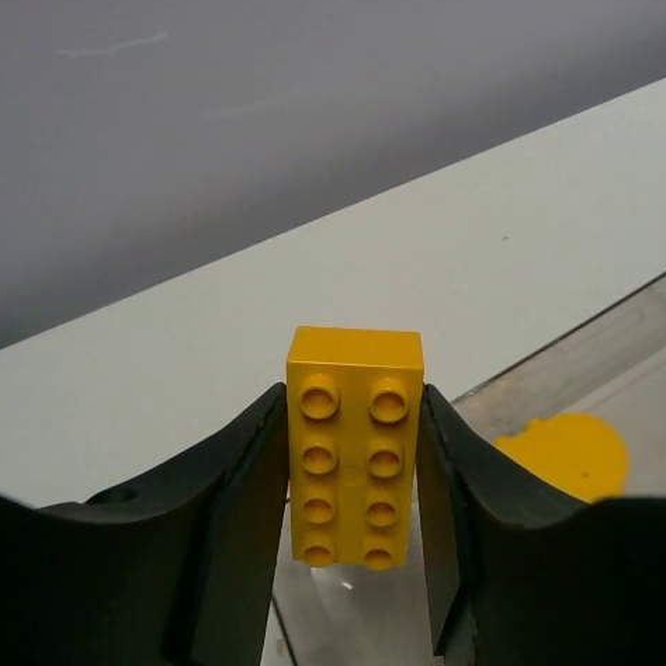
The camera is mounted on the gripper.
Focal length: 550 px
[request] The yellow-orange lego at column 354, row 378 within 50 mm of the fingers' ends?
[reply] yes
